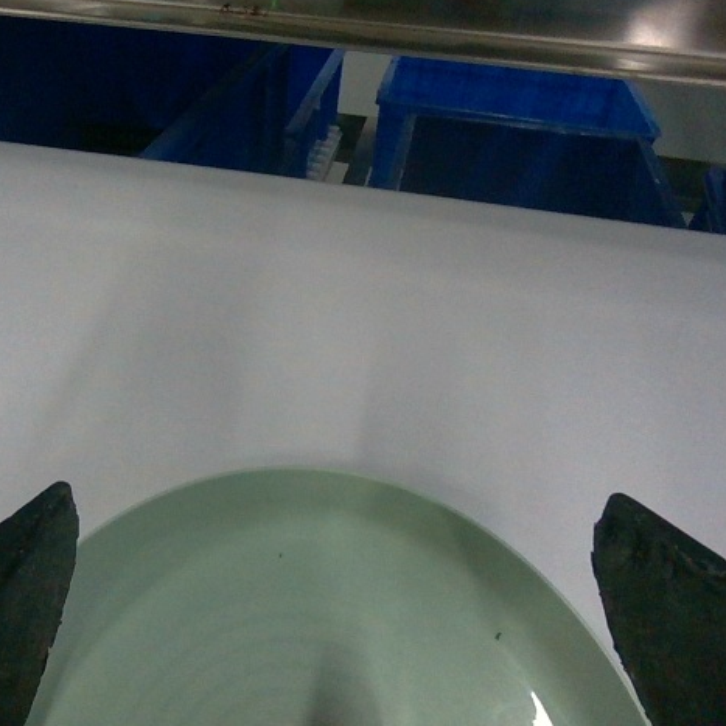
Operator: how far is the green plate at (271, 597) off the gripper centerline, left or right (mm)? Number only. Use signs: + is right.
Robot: -11
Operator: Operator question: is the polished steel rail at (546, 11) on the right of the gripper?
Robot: yes
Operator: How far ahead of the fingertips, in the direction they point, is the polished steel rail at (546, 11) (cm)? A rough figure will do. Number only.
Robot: 19
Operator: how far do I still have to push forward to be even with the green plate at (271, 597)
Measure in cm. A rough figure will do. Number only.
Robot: 5
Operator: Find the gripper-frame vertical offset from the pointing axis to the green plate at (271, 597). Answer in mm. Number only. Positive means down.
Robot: 82
